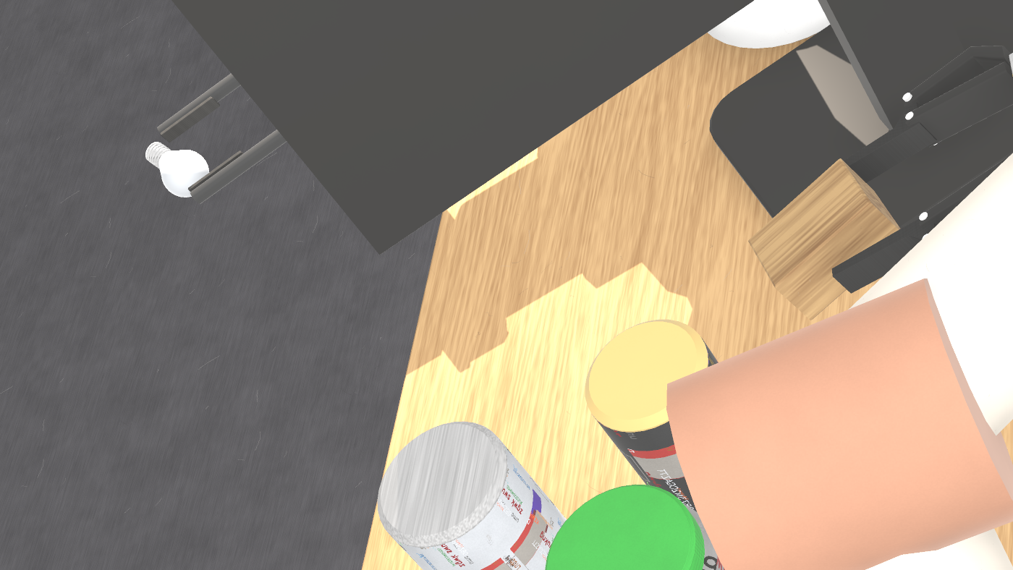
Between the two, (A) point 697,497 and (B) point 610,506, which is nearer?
(A) point 697,497

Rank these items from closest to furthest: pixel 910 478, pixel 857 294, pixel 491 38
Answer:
pixel 910 478
pixel 491 38
pixel 857 294

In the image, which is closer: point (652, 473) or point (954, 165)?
point (652, 473)

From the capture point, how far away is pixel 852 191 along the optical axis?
1.114 metres

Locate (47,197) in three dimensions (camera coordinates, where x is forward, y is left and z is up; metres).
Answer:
(3.168, 0.633, 0.121)

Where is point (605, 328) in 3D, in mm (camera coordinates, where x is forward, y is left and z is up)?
(1328, -58, -25)

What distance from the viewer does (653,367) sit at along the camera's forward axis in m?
1.130

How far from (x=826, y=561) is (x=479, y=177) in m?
0.447

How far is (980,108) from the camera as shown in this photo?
1.112m

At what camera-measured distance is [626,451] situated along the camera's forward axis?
114.2cm

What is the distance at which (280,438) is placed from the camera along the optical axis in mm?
2685

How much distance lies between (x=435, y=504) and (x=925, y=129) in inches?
12.07

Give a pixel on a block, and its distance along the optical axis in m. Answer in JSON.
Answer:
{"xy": [820, 236], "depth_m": 1.111}

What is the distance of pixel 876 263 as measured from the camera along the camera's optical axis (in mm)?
1091

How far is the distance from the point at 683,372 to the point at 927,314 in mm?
299

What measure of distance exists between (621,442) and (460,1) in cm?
23.6

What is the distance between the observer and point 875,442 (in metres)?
0.820

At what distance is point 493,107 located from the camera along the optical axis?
47.67 inches
